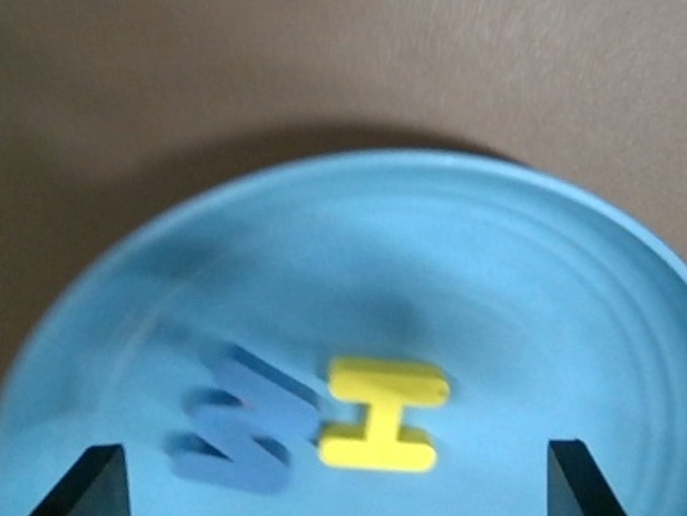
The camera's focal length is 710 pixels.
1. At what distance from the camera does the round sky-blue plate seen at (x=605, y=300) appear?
18.4 cm
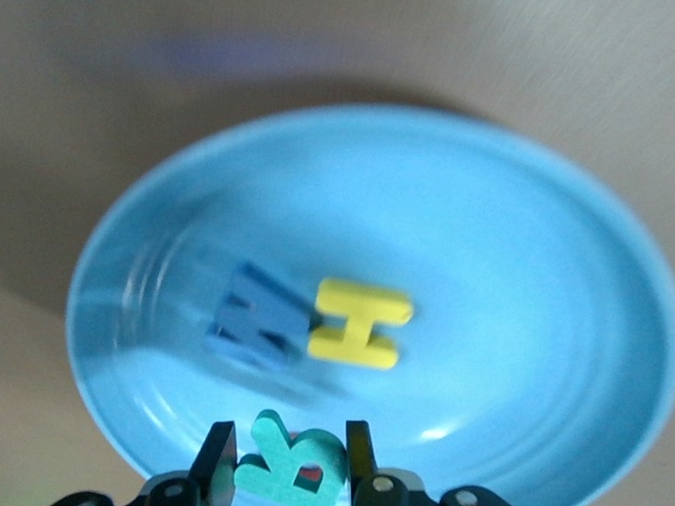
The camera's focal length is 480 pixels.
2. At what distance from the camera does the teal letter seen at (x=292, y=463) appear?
13.5 cm
